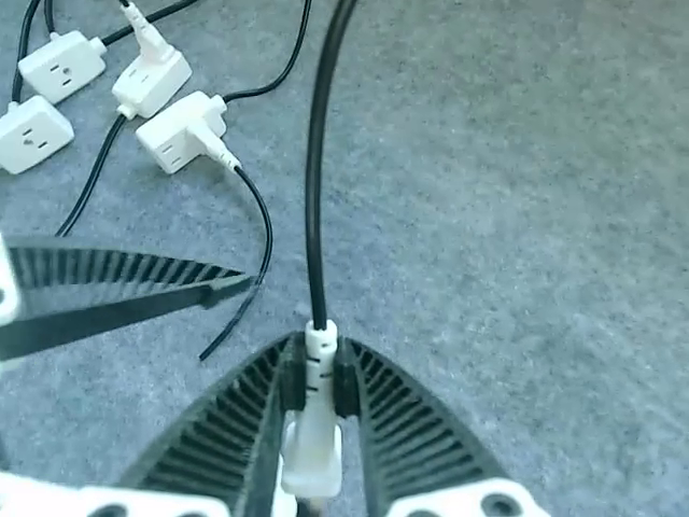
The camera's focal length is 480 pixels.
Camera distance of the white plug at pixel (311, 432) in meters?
In this image, the depth of the white plug at pixel (311, 432) is roughly 0.131 metres.
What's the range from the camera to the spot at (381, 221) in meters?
The spot at (381, 221) is at a depth of 0.271 metres.
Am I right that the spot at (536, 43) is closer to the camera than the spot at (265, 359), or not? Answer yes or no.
no
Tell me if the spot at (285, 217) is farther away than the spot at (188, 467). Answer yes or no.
yes
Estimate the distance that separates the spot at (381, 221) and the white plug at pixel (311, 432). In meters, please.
The actual distance between the spot at (381, 221) and the white plug at pixel (311, 432) is close to 0.157 metres.
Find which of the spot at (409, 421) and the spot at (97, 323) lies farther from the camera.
When the spot at (409, 421) and the spot at (97, 323) are compared by camera distance, the farther is the spot at (97, 323).
